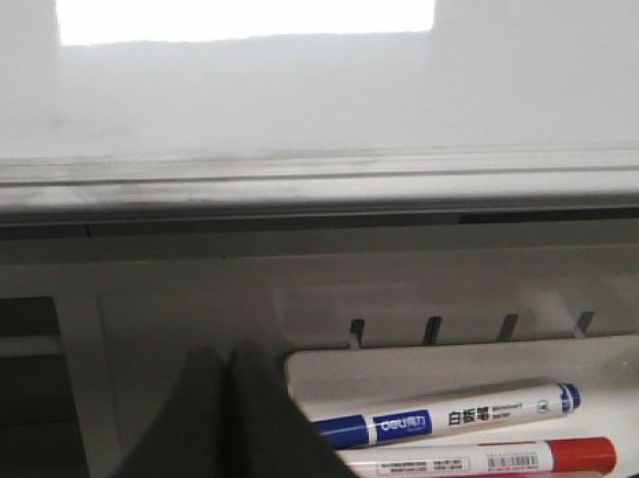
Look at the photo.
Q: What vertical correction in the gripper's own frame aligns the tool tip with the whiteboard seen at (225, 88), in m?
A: It's 0.023 metres up in the gripper's frame.
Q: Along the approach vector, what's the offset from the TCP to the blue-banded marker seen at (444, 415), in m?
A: Approximately 0.174 metres.
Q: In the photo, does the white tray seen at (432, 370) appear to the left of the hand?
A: No
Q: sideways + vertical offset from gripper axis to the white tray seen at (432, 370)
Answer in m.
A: Go 0.111 metres right and 0.135 metres down.
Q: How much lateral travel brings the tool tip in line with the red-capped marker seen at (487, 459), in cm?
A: It's 12.1 centimetres right.
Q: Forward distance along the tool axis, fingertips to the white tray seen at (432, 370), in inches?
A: 8.2 inches or so.
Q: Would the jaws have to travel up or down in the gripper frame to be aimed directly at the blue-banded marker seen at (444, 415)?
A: Shift down.
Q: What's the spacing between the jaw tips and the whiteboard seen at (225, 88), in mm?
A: About 171 millimetres straight-line.
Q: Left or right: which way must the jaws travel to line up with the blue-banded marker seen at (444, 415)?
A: Right, as far as I can tell.
